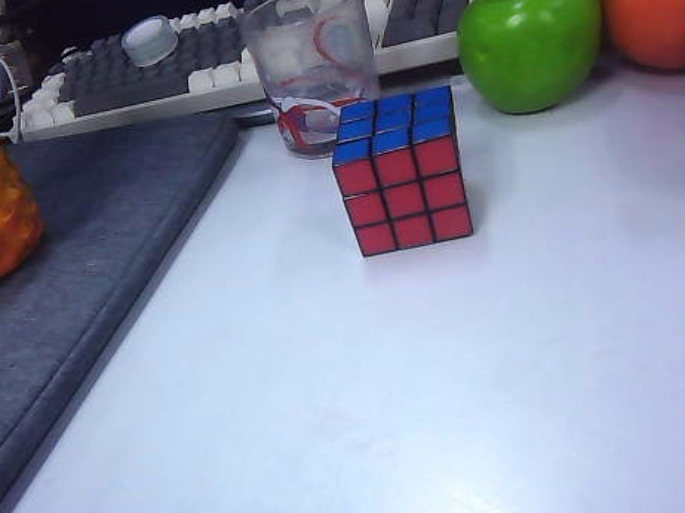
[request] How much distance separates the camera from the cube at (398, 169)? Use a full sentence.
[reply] Seen from the camera, the cube at (398, 169) lies at a depth of 12.7 in.
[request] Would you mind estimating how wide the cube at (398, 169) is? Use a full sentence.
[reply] The width across the cube at (398, 169) works out to 2.2 in.
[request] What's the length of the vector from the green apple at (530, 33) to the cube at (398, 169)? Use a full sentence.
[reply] The real-world distance between the green apple at (530, 33) and the cube at (398, 169) is approximately 5.2 in.
